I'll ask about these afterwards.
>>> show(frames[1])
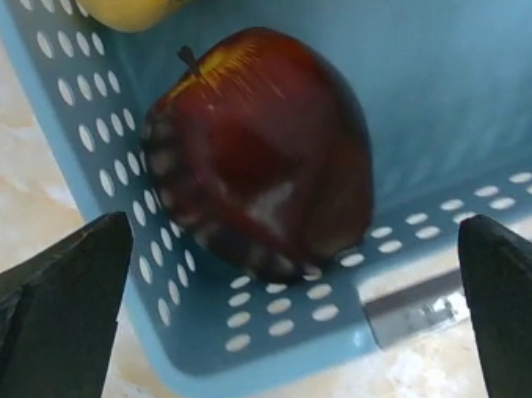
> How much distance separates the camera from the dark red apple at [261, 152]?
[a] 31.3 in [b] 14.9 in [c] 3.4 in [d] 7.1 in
d
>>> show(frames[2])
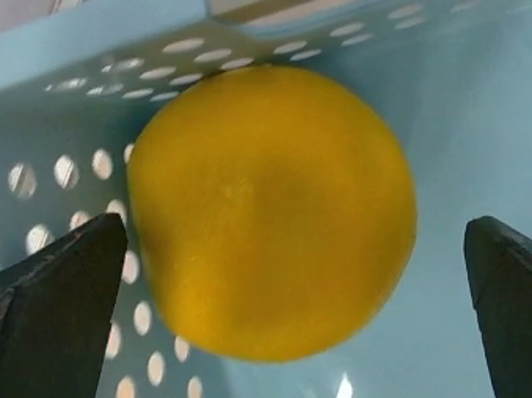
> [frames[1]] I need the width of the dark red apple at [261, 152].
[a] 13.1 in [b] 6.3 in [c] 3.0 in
c
